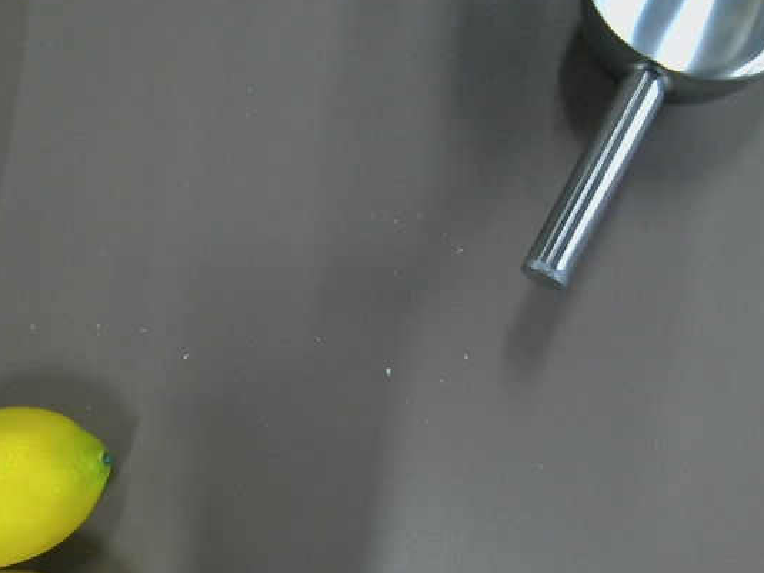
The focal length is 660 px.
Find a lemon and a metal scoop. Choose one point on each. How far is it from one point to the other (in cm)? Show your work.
Lemon: pixel (29, 472), depth ≈ 27.1 cm
Metal scoop: pixel (683, 46), depth ≈ 27.6 cm
Gap in the image plane ≈ 32.4 cm
Depth gap = 27.6 − 27.1 = 0.5 cm
Distance = √(gap in the image plane² + depth gap²) = √(32.4² + 0.5²) = 32.4 cm
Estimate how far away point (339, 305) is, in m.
0.314
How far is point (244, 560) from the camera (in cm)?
31.5
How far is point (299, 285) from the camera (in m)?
0.315
